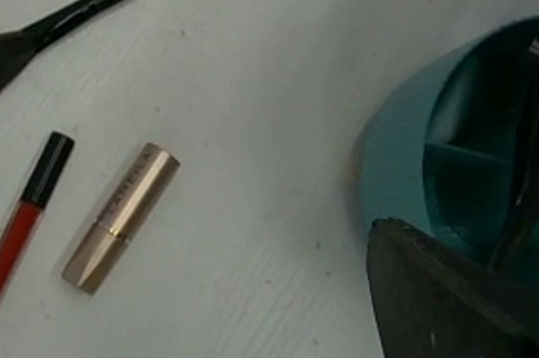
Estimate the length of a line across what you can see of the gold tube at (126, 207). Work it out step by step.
Actual span ≈ 7.9 cm
Opposite edges: (74, 286), (165, 150)
Span in pixels = √((165 − 74)² + (286 − 150)²) = 164 px
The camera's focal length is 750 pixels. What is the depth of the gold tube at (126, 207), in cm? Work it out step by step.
Distance = focal length × actual span / span in pixels = 750 × 7.9 / 164 = 36.1 cm
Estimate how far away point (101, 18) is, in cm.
39.3
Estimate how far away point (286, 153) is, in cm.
40.0
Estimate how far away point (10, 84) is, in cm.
38.2
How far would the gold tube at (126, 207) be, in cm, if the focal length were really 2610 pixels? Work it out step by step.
Distance = focal length × actual span / span in pixels = 2610 × 7.9 / 164 = 125.7 cm
